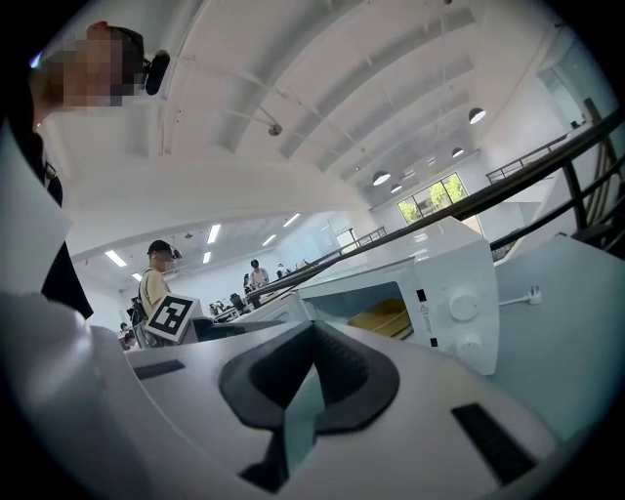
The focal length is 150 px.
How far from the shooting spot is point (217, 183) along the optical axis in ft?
6.667

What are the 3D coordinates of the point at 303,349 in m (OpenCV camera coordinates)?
(-0.008, 0.069, 0.090)

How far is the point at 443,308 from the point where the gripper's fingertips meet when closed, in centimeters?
19.1

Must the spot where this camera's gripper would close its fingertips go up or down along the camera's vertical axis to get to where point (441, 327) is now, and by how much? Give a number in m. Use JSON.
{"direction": "down", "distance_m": 0.063}

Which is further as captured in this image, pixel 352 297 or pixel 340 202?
pixel 340 202

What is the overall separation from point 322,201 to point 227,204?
8.377 ft

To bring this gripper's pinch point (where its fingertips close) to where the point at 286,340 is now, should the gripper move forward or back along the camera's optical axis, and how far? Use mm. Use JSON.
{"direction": "back", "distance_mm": 28}

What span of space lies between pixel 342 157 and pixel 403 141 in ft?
7.516

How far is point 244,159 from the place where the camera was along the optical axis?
2547mm

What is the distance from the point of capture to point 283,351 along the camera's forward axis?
0.073 m

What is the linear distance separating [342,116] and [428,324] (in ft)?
13.548

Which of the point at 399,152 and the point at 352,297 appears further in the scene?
the point at 399,152

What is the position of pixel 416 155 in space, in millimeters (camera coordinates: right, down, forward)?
(3625, -3333, 4143)

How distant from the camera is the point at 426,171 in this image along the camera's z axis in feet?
14.685

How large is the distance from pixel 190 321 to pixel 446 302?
0.321 metres

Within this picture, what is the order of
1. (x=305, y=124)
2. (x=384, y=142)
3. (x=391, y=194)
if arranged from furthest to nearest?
(x=391, y=194) → (x=384, y=142) → (x=305, y=124)

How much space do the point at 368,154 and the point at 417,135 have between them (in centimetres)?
193.7

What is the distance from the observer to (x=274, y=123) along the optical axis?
1.740 metres

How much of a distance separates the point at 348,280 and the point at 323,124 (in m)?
3.870

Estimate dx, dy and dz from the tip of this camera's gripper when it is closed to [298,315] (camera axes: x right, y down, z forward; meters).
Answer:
(-0.041, 0.140, 0.295)

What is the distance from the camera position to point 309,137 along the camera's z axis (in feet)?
9.892

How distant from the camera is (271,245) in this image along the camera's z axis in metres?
5.689

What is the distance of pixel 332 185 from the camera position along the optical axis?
181.91 inches

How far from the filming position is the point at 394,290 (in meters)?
0.463

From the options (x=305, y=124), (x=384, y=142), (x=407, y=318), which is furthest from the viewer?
(x=384, y=142)

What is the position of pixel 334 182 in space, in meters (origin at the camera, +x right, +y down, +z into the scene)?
(0.665, -2.285, 4.769)

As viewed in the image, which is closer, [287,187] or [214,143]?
[214,143]
